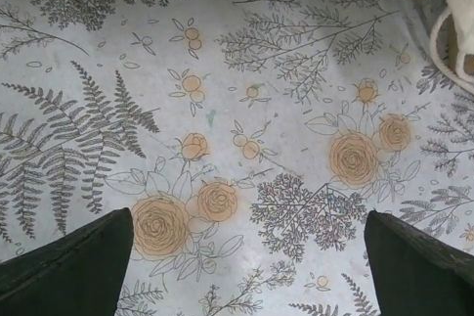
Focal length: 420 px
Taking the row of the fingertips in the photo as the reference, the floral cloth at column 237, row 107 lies above it.
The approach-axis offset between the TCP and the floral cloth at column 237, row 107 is 140 millimetres.
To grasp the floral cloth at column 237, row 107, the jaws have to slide left.
